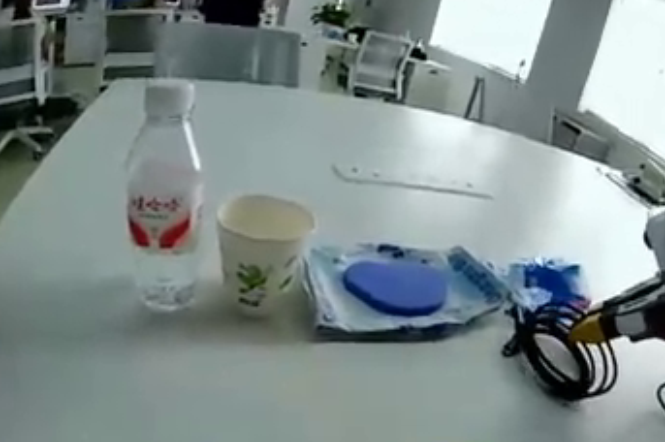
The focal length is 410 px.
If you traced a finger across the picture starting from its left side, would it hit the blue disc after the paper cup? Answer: yes
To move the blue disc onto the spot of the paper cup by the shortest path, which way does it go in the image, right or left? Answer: left
